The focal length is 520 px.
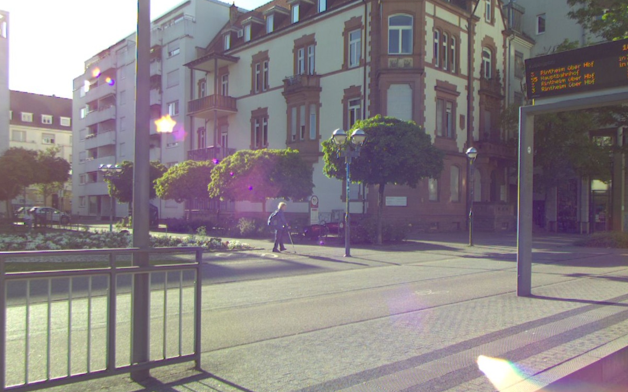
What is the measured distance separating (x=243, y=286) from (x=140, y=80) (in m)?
6.25

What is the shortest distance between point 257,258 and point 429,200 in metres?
18.6

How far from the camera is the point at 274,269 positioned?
12.5 meters

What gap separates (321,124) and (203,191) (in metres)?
8.58

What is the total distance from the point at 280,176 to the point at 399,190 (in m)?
7.94

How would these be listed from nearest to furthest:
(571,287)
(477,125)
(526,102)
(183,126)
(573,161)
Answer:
1. (526,102)
2. (571,287)
3. (573,161)
4. (477,125)
5. (183,126)

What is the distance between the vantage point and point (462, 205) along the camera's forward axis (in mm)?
33327

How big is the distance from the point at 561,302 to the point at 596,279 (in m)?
3.44

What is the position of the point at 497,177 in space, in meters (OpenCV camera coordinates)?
(12.52, -1.20, 36.55)

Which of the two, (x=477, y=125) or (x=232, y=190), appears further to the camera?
(x=477, y=125)

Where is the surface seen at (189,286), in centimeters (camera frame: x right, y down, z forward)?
(-245, 171, 1010)

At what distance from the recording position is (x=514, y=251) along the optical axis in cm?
1810

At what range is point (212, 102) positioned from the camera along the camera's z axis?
39479 mm

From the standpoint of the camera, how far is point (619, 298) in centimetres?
727

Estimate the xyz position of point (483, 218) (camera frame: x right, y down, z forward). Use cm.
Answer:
(1051, 137, 3309)

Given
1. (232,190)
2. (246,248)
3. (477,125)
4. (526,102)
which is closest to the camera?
(526,102)

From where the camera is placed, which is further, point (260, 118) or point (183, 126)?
point (183, 126)

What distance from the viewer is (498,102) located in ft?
118

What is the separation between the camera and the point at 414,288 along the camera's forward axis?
28.7 feet

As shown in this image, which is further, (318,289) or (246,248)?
(246,248)

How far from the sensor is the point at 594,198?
37.8 m

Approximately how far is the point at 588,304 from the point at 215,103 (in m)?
35.1

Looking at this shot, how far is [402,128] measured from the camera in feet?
68.5
